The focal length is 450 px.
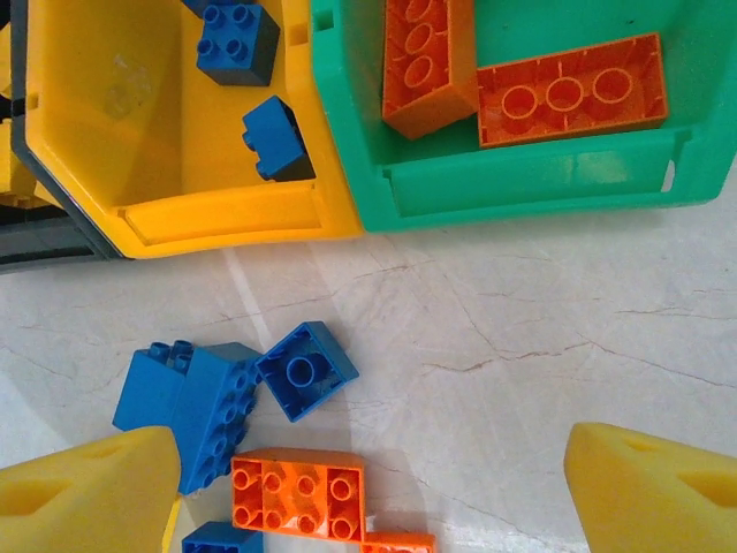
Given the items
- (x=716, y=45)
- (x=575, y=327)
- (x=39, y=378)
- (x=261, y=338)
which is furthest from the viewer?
(x=39, y=378)

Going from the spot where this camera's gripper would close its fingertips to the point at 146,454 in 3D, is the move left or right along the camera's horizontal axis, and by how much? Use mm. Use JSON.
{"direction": "left", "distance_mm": 41}

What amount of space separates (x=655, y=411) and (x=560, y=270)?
0.212ft

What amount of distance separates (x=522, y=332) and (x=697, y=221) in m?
0.078

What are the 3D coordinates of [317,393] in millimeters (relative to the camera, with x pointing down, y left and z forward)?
(52, 21, 203)

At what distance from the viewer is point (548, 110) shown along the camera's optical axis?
169 millimetres

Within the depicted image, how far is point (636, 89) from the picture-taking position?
0.160m

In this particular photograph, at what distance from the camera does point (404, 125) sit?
0.176 m

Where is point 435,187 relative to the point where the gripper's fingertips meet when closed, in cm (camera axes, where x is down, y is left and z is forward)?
(-6.7, -2.4, 6.8)

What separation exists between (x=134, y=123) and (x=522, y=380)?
211mm

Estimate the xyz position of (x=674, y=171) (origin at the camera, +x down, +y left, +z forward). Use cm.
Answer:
(-3.4, -9.9, 14.2)

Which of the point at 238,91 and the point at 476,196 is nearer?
the point at 476,196

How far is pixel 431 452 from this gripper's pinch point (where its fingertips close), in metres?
0.117

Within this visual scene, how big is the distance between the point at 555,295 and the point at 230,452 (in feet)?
0.549

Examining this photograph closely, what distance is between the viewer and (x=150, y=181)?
0.725 feet

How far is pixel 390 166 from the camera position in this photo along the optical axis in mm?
161

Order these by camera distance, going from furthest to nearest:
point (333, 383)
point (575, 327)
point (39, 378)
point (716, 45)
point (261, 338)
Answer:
point (39, 378) → point (261, 338) → point (333, 383) → point (575, 327) → point (716, 45)

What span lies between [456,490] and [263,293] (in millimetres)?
128

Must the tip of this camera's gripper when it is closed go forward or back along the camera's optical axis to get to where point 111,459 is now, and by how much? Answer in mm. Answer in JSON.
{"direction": "back", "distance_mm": 18}

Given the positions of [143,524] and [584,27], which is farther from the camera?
[584,27]

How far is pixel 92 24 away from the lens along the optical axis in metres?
0.195

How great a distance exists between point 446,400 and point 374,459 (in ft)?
0.142

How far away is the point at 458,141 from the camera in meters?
0.193

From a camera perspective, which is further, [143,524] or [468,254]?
[468,254]

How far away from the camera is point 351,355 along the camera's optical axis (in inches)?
8.36

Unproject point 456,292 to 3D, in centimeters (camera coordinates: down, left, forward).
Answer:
(0.6, -4.1, 19.9)

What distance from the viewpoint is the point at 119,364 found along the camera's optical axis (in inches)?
10.06
